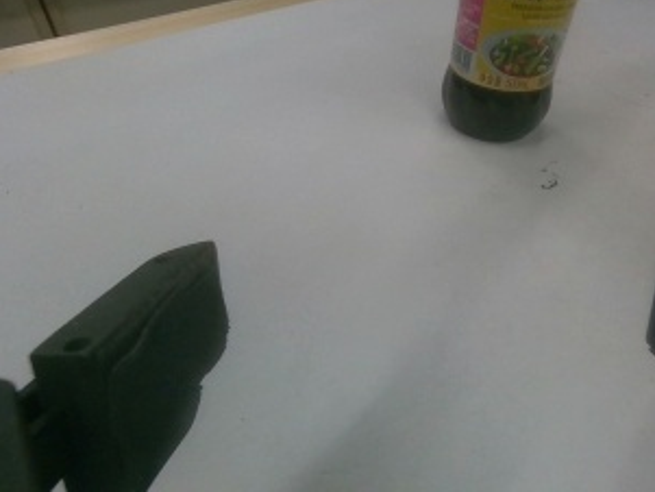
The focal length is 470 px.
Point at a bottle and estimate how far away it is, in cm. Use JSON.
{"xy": [503, 68], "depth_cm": 24.7}
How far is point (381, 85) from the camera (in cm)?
32.8
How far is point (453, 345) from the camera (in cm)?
17.8
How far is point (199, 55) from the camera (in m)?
0.35
